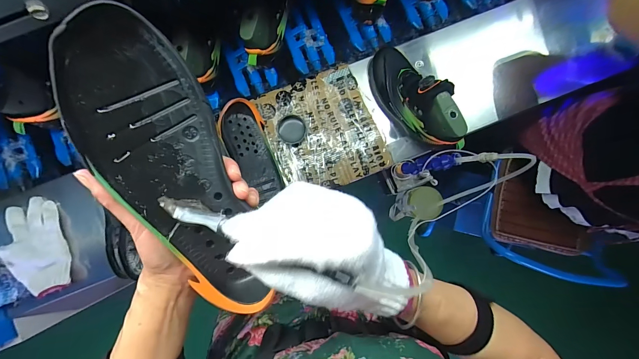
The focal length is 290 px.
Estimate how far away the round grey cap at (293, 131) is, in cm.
61.1
